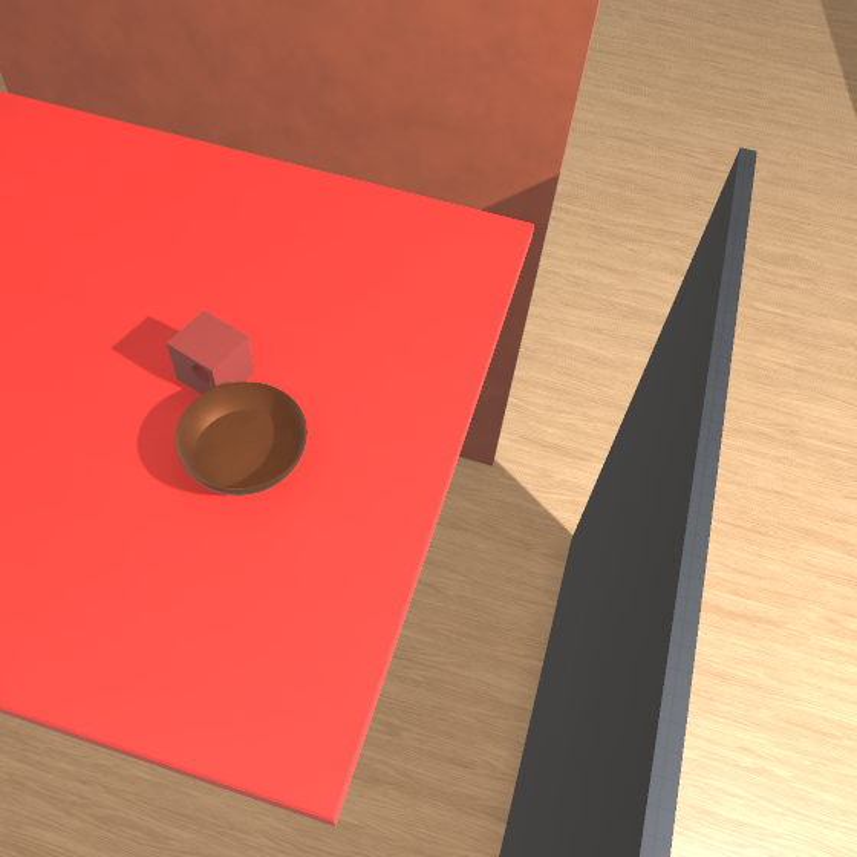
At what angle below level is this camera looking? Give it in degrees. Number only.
56
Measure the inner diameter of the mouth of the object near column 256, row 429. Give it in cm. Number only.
13.5
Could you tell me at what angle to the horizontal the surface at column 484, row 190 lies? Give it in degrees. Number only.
90
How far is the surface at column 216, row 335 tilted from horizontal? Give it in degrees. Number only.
0
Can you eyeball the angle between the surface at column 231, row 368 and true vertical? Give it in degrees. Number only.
0
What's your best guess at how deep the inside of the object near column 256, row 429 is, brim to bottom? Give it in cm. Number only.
3.4
